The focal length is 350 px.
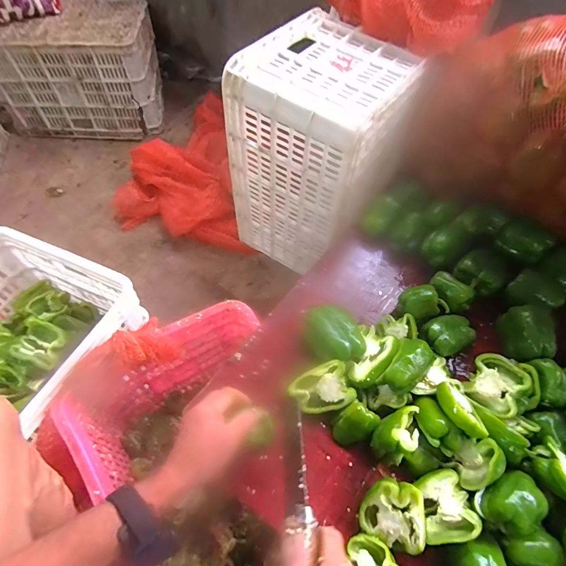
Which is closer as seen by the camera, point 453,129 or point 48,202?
point 453,129

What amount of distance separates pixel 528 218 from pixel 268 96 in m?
0.507

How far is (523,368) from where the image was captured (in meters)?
0.519

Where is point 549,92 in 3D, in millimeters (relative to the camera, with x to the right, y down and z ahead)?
(385, -274, 502)

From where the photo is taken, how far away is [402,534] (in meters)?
0.420

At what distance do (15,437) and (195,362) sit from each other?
0.356 m

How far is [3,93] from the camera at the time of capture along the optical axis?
1.247m

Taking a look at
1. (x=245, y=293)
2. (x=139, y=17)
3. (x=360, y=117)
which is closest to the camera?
(x=360, y=117)

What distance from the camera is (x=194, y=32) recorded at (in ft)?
5.209

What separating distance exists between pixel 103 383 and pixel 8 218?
2.701 ft

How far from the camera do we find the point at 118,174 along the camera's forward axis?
50.03 inches

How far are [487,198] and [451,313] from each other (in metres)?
0.223

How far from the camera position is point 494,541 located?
1.357 ft

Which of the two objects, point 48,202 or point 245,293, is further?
point 48,202

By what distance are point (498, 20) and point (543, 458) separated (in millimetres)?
1002

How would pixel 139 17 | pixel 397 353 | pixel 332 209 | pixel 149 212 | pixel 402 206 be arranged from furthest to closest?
1. pixel 139 17
2. pixel 149 212
3. pixel 332 209
4. pixel 402 206
5. pixel 397 353

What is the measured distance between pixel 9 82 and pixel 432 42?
130.3cm

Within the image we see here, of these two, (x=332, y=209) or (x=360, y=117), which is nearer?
(x=360, y=117)

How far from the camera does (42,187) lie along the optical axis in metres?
1.197

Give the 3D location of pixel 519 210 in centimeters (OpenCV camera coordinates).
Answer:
(40.9, -12.5, 59.5)

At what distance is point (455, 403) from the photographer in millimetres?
468

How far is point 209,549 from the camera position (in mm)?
568

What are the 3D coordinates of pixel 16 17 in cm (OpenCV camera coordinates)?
(-83.2, -82.9, 118.4)
